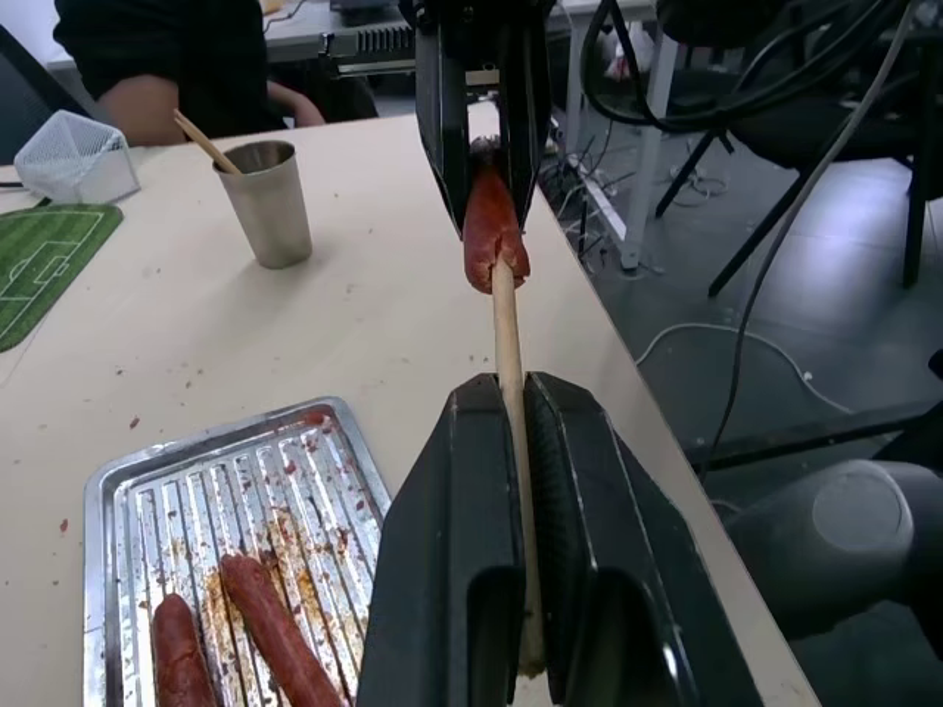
From end to end, how long is the cup @ (268, 201)?
a) 10.2 cm b) 6.6 cm
=> a
In the real world, how wide is the cup @ (268, 201)?
a) 3.0 cm b) 9.1 cm c) 5.2 cm
=> c
I want to know how far the cup @ (268, 201) is from the camera.
a) 44.7 cm b) 26.8 cm c) 74.7 cm d) 124.7 cm
=> a
